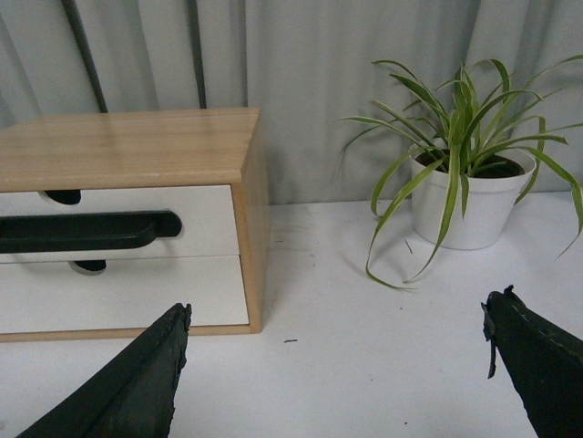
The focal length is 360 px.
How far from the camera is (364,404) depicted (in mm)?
359

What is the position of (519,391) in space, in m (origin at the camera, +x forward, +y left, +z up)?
(0.089, -0.056, -0.042)

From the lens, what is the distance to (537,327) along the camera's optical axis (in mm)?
82

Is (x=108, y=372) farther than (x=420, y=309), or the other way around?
(x=420, y=309)

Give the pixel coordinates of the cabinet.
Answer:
(137, 145)

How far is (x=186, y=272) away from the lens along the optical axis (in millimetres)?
389

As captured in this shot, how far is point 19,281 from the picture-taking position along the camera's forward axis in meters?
0.391

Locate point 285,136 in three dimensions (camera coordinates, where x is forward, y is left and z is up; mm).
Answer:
(653, 12, 156)

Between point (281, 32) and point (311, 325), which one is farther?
point (281, 32)

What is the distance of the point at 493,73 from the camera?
0.584m

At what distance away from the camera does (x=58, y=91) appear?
0.579 metres

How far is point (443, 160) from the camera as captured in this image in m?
0.534

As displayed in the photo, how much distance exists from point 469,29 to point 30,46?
0.677 metres

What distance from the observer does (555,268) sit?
1.744 ft

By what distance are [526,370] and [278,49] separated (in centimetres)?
57.6

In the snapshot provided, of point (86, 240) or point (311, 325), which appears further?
point (311, 325)

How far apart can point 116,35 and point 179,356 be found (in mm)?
594

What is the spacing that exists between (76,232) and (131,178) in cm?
7.3
